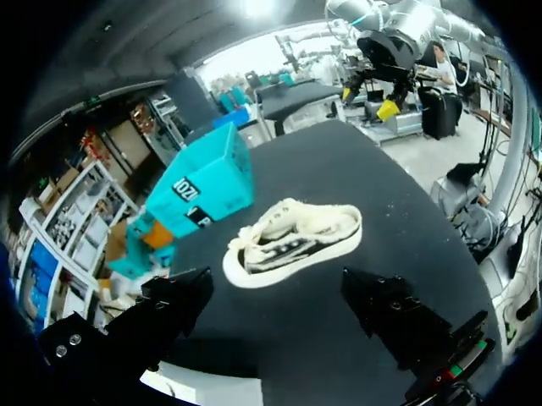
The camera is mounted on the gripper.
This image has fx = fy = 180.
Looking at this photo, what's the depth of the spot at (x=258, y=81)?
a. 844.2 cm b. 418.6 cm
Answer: b. 418.6 cm
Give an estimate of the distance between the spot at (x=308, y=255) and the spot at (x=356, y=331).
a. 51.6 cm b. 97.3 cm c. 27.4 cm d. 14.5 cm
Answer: d. 14.5 cm
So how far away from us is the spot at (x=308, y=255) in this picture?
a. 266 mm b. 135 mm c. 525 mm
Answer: a. 266 mm
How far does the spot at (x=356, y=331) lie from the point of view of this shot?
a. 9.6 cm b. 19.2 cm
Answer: b. 19.2 cm
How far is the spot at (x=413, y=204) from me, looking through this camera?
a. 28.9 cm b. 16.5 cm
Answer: a. 28.9 cm
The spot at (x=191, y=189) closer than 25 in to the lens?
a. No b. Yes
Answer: b. Yes
